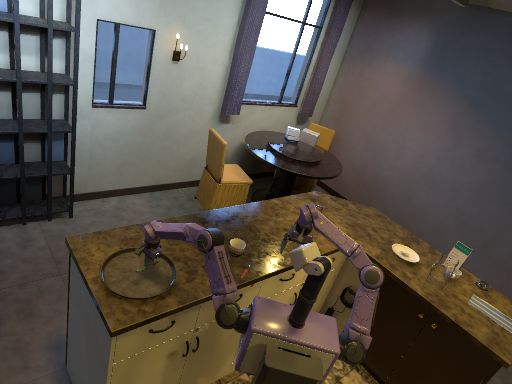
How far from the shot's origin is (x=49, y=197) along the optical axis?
3.183m

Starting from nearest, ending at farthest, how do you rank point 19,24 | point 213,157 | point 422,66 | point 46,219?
1. point 19,24
2. point 46,219
3. point 213,157
4. point 422,66

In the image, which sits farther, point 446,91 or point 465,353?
point 446,91

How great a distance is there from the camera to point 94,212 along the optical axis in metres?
3.594

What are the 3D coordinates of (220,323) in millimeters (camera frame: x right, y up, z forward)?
(-131, -485, 1325)

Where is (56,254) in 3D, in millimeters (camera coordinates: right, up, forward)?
(-1658, -519, 2988)

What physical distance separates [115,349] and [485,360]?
206.2cm

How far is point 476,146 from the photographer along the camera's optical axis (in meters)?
3.940

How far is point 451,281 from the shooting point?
2.427 metres

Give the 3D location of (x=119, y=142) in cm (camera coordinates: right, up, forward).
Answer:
(-137.6, 49.9, 362.5)

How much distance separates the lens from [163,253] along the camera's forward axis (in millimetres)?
1862

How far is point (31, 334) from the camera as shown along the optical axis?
7.690 ft

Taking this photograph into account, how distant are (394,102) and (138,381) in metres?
4.201

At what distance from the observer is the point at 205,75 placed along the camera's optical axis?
150.94 inches

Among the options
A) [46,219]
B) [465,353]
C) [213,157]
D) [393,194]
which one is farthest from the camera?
[393,194]

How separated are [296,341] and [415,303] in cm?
148.8

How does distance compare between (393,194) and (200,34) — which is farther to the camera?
(393,194)

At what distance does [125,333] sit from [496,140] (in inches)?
157.69

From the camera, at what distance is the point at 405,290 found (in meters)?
2.445

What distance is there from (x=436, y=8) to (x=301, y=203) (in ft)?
9.918

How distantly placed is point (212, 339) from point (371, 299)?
101.9 centimetres

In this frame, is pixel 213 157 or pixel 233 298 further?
pixel 213 157

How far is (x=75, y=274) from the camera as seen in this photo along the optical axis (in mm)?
1782
